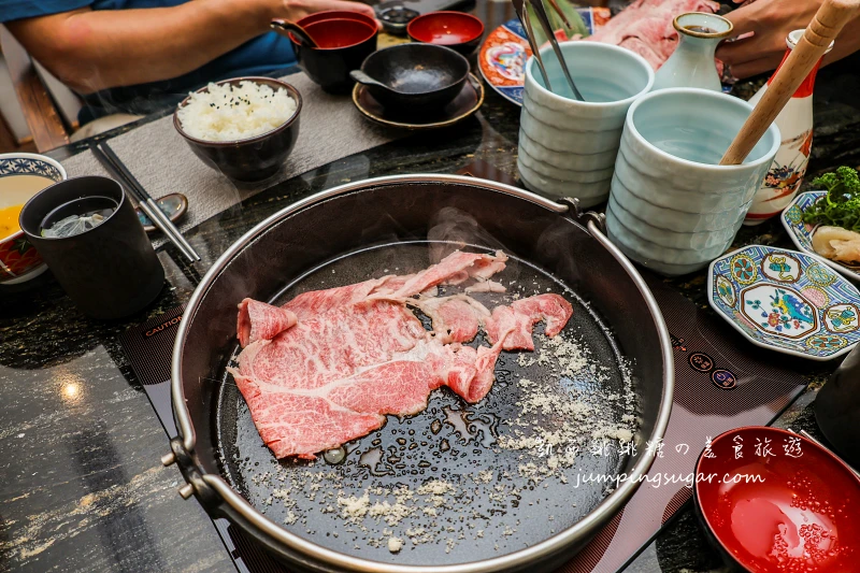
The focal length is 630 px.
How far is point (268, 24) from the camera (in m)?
0.711
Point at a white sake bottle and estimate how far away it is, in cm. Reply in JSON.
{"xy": [789, 146], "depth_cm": 45.8}
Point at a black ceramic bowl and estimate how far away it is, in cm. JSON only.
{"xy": [249, 148], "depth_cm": 50.1}
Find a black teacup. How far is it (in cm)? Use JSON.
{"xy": [96, 251], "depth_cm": 40.8}
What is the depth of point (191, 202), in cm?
53.4
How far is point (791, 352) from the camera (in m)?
0.392
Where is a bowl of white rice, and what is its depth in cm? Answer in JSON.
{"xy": [241, 126], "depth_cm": 52.5}
